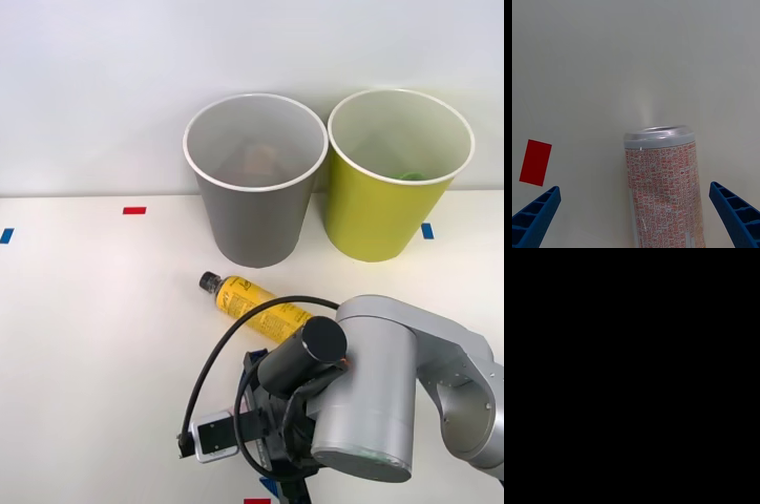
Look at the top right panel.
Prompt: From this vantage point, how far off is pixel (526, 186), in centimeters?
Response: 16.4 centimeters.

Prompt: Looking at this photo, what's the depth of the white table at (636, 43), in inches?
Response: 6.9 inches.

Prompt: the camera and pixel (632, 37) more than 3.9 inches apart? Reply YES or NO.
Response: YES.

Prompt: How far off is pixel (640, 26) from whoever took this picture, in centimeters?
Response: 17.5 centimeters.

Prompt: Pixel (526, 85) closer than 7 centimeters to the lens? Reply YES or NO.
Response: NO.

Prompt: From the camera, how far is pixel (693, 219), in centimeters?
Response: 13.1 centimeters.

